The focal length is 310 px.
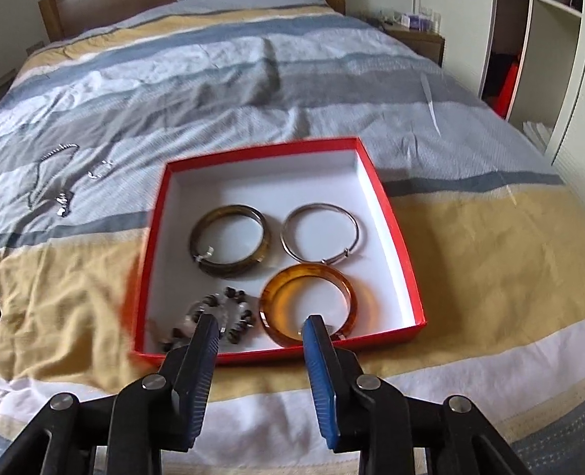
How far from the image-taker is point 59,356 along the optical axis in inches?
7.81

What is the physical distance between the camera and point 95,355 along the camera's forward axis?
20.6 cm

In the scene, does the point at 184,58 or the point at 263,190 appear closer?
the point at 263,190

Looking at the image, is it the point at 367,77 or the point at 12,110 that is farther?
the point at 12,110

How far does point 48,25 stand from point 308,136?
83.83 inches

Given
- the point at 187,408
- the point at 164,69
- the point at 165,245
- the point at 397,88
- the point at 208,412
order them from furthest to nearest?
the point at 164,69
the point at 397,88
the point at 165,245
the point at 208,412
the point at 187,408

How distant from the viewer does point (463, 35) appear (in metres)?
1.16

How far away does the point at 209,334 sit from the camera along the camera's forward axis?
10.0cm

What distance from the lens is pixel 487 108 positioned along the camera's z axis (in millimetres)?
450

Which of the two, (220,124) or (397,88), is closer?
(220,124)

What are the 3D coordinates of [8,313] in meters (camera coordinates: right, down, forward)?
(-0.300, 0.081, 0.221)

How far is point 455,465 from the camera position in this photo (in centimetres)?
5.0

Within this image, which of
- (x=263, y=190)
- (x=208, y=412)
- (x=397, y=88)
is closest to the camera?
(x=208, y=412)

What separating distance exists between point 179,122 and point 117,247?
9.34 inches

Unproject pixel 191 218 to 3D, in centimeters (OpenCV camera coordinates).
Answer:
(-10.1, -1.9, 30.2)

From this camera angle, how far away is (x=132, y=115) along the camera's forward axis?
0.48m

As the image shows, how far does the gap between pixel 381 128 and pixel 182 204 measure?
26.8 centimetres

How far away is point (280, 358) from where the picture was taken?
198 mm

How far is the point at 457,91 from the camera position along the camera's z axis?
0.48 metres

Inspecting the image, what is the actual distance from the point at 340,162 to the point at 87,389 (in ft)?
1.05

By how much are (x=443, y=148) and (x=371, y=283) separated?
224 millimetres

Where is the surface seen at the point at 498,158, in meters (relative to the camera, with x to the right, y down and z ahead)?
(0.281, -0.107, 0.344)

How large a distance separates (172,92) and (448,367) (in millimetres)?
607
